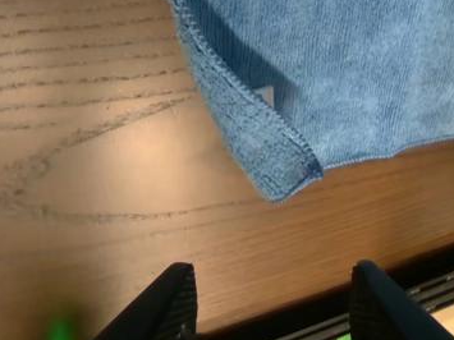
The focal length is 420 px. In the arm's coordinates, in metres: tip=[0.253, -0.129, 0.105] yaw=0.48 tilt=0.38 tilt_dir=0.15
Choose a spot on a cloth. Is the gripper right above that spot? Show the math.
Cloth: at (422, 18)
Going straight down, the gripper lands at: (171, 74)
Gap right in the image ≈ 0.130 m
Gap up in the image ≈ 0.014 m
Image right, in the arm's axes = (cos(yaw), sin(yaw)) = (cos(0.48), sin(0.48)) = (0.887, 0.462)
Image up, in the arm's axes = (-sin(yaw), cos(yaw)) = (-0.462, 0.887)
Move = gap right * image right + gap up * image up = 0.130 * (0.887, 0.462) + 0.014 * (-0.462, 0.887) = (0.109, 0.072) m
Goal = tip + move = (0.253, -0.129) + (0.109, 0.072) = (0.362, -0.057) m
Length of the move = sqrt(0.109^2 + 0.072^2) = 0.131 m
Lined up (within 0.02 m)? 0.131 >= 0.02, so no
